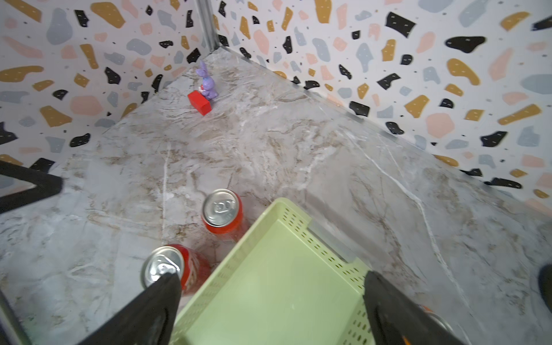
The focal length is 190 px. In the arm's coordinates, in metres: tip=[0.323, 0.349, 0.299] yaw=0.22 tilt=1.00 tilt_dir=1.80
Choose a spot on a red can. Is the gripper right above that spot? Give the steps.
Red can: at (223, 218)
Spot straight below the gripper: (274, 292)
Error right in the image ≈ -0.073 m
Error up in the image ≈ 0.084 m
Image right, in the arm's axes = (cos(yaw), sin(yaw)) = (cos(0.22), sin(0.22)) = (0.976, 0.218)
Image up, in the arm's axes = (-sin(yaw), cos(yaw)) = (-0.218, 0.976)
Move = error right × image right + error up × image up = -0.073 × (0.976, 0.218) + 0.084 × (-0.218, 0.976) = (-0.090, 0.066) m
Target = tip + move = (0.323, 0.349) + (-0.090, 0.066) = (0.233, 0.415) m
Distance to move = √((-0.090)² + 0.066²) = 0.112 m
Lined up (within 0.02 m)? 0.112 ≥ 0.02, so no
